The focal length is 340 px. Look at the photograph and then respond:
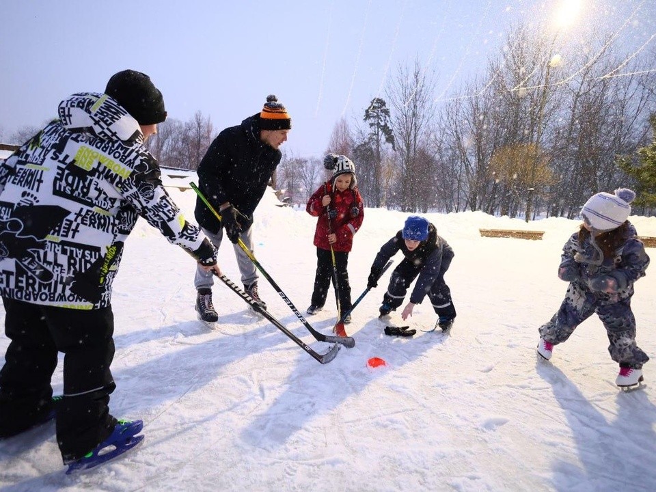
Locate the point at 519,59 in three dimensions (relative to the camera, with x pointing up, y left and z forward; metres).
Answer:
(10.96, -11.29, 20.03)

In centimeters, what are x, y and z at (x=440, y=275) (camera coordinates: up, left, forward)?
(-31, -120, 364)

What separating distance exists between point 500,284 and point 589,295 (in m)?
3.37

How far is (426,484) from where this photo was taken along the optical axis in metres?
1.73

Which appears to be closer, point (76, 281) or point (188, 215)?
point (76, 281)

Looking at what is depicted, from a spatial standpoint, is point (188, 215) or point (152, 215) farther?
point (188, 215)

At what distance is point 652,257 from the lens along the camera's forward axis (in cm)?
884

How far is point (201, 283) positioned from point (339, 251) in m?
1.57

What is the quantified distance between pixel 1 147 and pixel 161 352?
62.0 feet

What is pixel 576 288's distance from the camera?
2828 mm

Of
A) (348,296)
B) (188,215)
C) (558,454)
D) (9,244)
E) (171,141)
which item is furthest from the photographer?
(171,141)

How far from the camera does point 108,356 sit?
1805mm

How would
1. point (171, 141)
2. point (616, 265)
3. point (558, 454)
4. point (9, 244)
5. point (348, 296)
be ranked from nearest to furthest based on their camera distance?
point (9, 244) < point (558, 454) < point (616, 265) < point (348, 296) < point (171, 141)

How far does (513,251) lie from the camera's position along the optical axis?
9516 millimetres

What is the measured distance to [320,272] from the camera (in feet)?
13.4

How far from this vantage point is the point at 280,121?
334 cm

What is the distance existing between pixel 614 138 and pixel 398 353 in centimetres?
3458

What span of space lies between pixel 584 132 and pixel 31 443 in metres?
33.3

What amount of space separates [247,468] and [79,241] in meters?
1.42

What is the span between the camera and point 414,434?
6.82ft

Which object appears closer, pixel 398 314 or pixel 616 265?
pixel 616 265

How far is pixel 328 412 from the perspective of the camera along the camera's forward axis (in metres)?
2.28

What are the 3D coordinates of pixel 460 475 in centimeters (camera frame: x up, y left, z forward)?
(-121, -70, 179)
